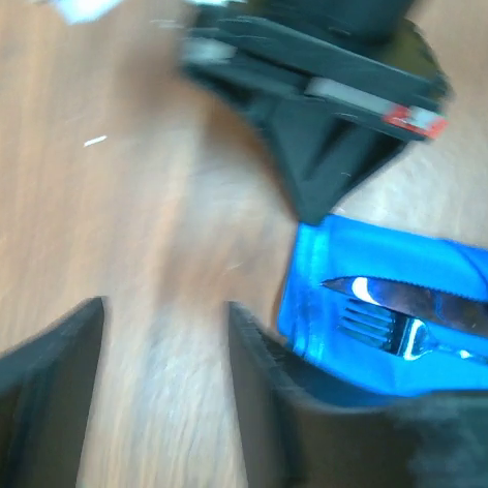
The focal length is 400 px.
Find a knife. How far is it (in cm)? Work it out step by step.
Location: (484, 319)
Edges: (415, 316), (423, 287)
Size in the image = sqrt((423 - 415)^2 + (316 - 287)^2) = 30 px
True size ≈ 1.6 cm
Distance from the camera = focal length * true size / size in the image = 400 * 1.6 / 30 = 21.3 cm
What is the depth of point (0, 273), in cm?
26.2
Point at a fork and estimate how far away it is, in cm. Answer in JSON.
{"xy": [392, 332], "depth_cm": 21.9}
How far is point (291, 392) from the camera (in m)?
0.071
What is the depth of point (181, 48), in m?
0.243
